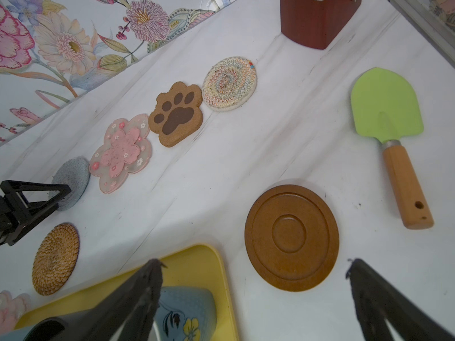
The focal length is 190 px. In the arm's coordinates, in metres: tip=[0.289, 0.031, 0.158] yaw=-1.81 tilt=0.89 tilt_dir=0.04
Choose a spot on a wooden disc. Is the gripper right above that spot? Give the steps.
Wooden disc: at (292, 236)
Spot straight below the gripper: (290, 253)
Error right in the picture ≈ 0.003 m
Error up in the picture ≈ 0.018 m
Picture right, in the arm's axes = (cos(yaw), sin(yaw)) = (cos(-1.81), sin(-1.81)) = (-0.237, -0.972)
Picture up, in the arm's axes = (-sin(yaw), cos(yaw)) = (0.972, -0.237)
Move = error right × picture right + error up × picture up = 0.003 × (-0.237, -0.972) + 0.018 × (0.972, -0.237) = (0.017, -0.007) m
Goal = tip + move = (0.289, 0.031) + (0.017, -0.007) = (0.306, 0.024) m
Length of the move = √(0.017² + (-0.007)²) = 0.018 m
Lined up (within 0.02 m)? 0.018 < 0.02, so yes
